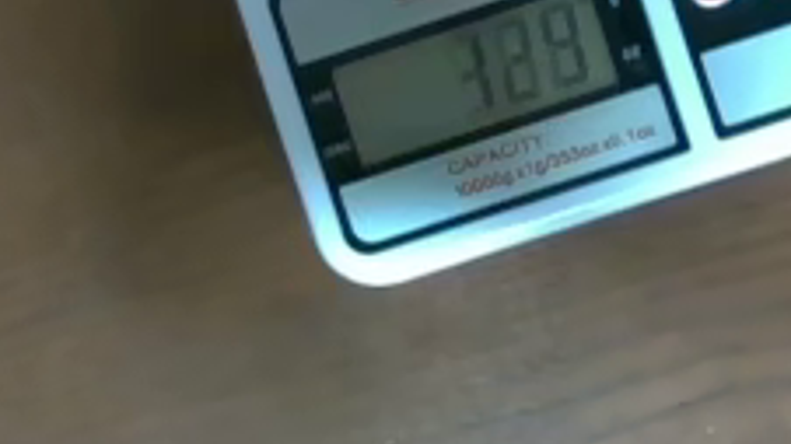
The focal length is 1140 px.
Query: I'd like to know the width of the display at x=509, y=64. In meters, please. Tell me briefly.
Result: For the display at x=509, y=64, the width is 0.020 meters.
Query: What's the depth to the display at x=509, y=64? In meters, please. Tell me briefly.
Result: From the lens, the display at x=509, y=64 is about 0.217 meters away.
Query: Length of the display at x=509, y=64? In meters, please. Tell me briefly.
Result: In real life, the display at x=509, y=64 is about 0.051 meters long.
